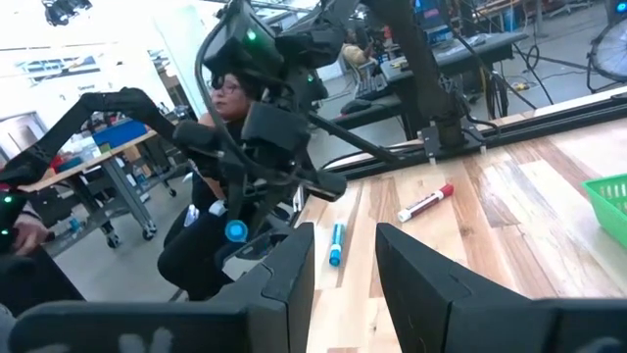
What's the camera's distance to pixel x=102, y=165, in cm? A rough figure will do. 314 cm.
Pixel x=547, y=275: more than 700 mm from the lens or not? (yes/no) No.
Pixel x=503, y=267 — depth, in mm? 395 mm.
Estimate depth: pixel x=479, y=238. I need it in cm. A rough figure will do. 46 cm.
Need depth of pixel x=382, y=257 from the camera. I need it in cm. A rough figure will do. 10 cm.
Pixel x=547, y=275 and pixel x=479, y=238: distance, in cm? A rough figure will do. 10 cm.
